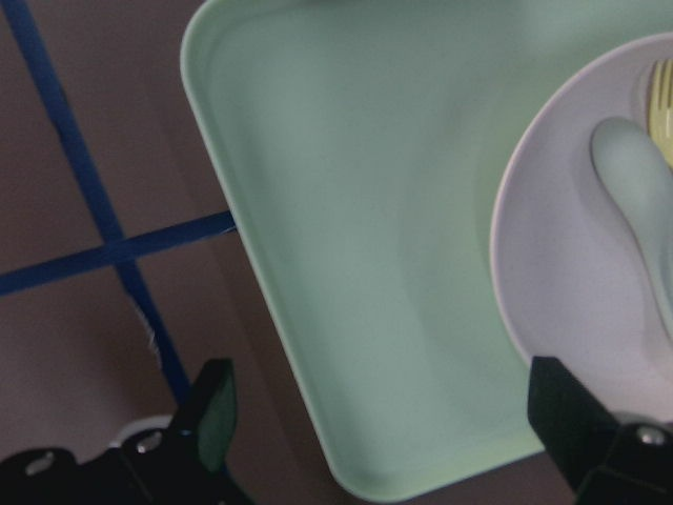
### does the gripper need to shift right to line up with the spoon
yes

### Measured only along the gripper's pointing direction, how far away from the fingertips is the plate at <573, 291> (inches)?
3.8 inches

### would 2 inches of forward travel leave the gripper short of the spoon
yes

